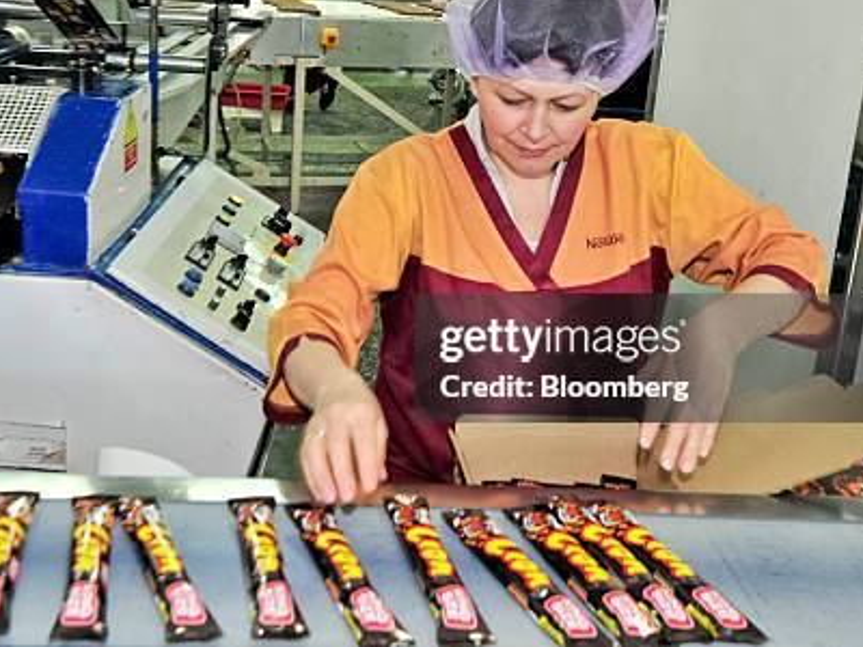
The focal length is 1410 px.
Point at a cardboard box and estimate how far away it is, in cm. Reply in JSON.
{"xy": [736, 453], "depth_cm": 174.5}
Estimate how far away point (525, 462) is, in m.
1.73
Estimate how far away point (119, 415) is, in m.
2.63
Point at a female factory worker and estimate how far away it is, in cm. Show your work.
Location: (516, 227)
Edge pixels: (270, 417), (650, 46)
Size in pixels = √((650 − 270)² + (417 − 46)²) = 531 px
True size ≈ 77.3 cm
Distance = focal length × true size / size in pixels = 1410 × 77.3 / 531 = 205.3 cm
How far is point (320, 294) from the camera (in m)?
1.95
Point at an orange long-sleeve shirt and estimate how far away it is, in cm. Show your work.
Location: (477, 246)
Edge pixels: (270, 324), (775, 208)
Size in pixels = √((775 − 270)² + (324 − 208)²) = 518 px
True size ≈ 76.2 cm
Distance = focal length × true size / size in pixels = 1410 × 76.2 / 518 = 207.4 cm
